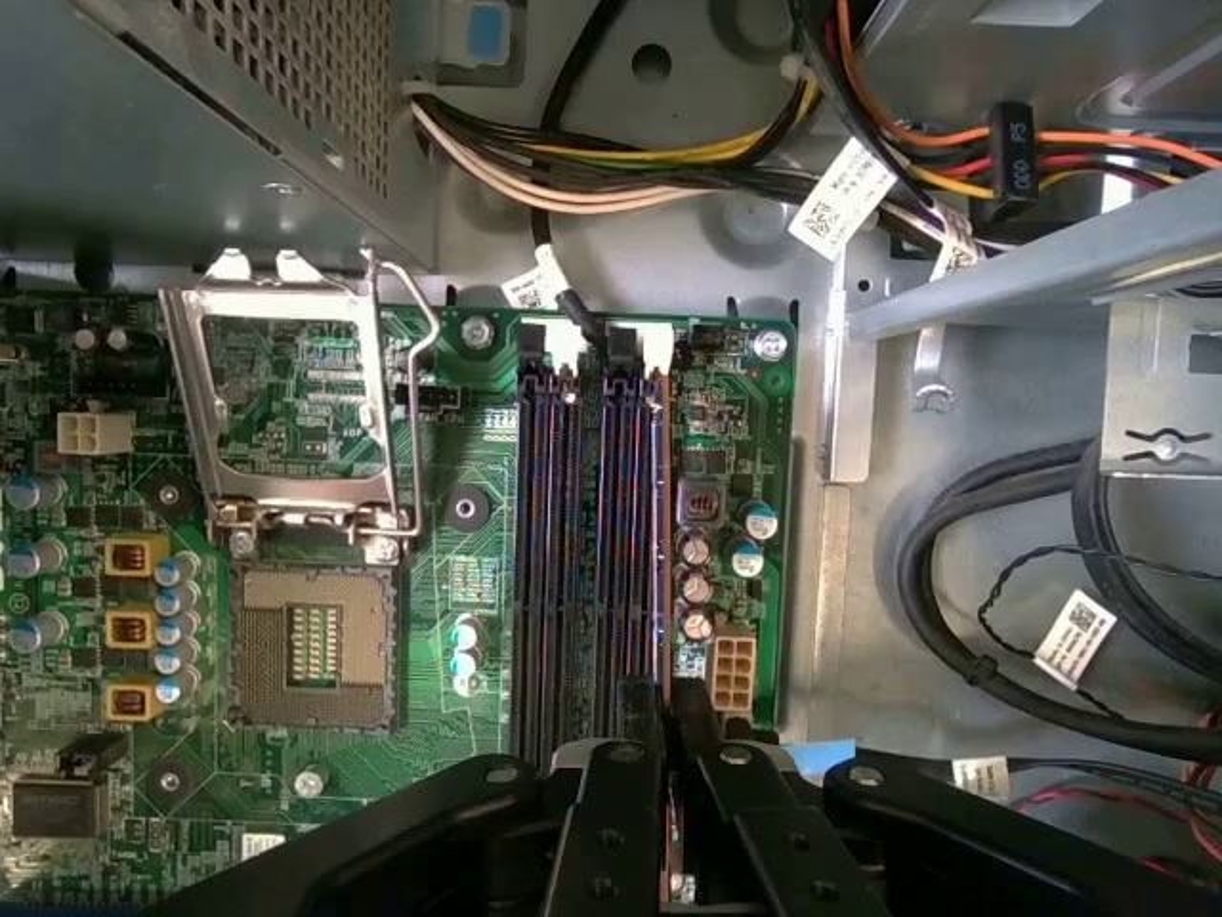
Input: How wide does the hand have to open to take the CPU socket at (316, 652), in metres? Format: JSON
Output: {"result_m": 0.040}
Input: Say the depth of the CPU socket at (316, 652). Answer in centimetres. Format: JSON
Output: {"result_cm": 19.1}
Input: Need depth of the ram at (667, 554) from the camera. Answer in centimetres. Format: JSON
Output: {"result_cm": 18.1}
